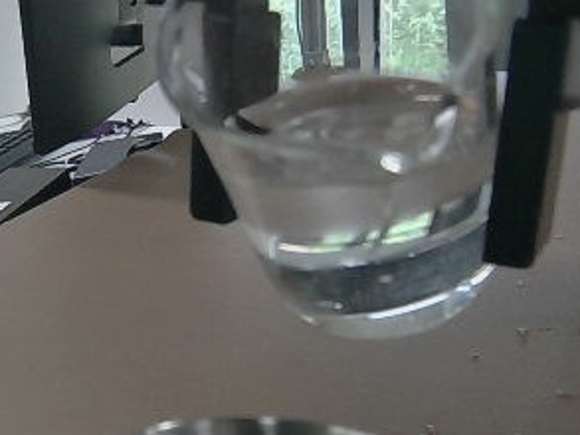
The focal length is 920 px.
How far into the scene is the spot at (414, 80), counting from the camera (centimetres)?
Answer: Estimated at 13.9 cm.
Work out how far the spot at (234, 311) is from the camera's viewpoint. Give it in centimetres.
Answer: Maybe 61.4 cm.
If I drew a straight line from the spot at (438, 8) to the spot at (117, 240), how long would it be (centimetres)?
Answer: Looks like 64.0 cm.
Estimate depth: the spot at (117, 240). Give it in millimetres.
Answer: Maybe 755 mm.
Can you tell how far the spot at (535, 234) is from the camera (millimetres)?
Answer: Its depth is about 150 mm.
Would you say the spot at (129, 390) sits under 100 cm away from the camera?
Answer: Yep
